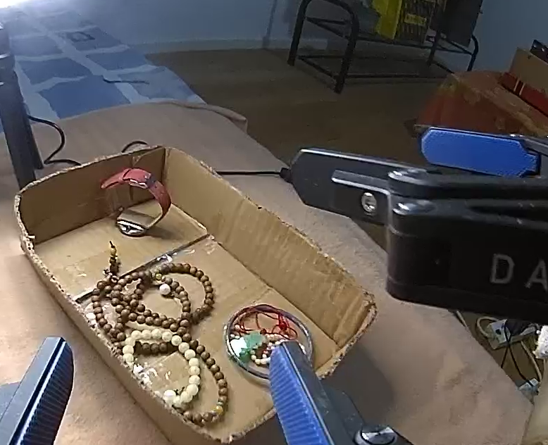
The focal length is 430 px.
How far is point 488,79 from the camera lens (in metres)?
1.675

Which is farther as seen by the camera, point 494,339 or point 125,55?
point 494,339

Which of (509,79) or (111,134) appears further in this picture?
(509,79)

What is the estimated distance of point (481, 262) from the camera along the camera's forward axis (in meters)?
0.085

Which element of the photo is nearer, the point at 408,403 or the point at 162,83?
the point at 408,403

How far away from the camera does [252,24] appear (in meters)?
2.056

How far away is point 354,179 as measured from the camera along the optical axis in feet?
0.420

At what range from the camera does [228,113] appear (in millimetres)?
671

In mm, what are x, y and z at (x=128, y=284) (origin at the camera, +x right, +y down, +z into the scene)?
(-116, 50, 332)

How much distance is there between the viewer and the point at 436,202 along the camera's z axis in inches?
3.56

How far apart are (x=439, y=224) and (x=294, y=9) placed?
7.745 feet

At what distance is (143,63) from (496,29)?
2736 millimetres

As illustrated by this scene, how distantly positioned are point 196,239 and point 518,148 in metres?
0.305

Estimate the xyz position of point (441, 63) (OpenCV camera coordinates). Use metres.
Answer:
(1.357, -1.211, 3.058)

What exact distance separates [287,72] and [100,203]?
1696mm

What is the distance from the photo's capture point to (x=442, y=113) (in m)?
1.596

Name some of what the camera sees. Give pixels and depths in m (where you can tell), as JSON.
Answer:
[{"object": "cream bead bracelet", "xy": [167, 354]}, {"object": "green charm", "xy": [251, 339], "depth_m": 0.321}, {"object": "open cardboard box", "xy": [308, 245], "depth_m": 0.357}, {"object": "red-strap watch", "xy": [142, 199]}, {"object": "black tripod", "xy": [10, 110], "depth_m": 0.309}]

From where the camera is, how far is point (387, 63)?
8.215ft
